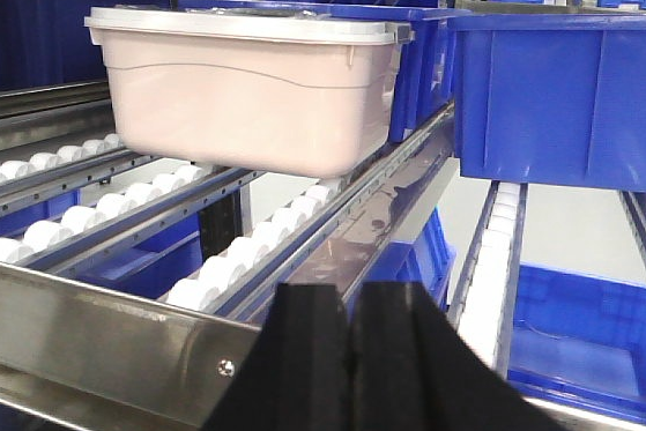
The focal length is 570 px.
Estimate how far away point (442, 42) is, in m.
0.834
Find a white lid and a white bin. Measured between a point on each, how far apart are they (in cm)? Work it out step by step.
White lid: pixel (199, 23), depth: about 52.3 cm
White bin: pixel (289, 95), depth: about 53.0 cm
Offset in the image plane: about 10.3 cm
Depth offset = 53.0 - 52.3 = 0.7 cm
Distance = sqrt(offset in the image plane^2 + depth offset^2) = sqrt(10.3^2 + 0.7^2) = 10.3 cm
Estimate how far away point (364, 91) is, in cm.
53.9
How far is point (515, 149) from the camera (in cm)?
59.6
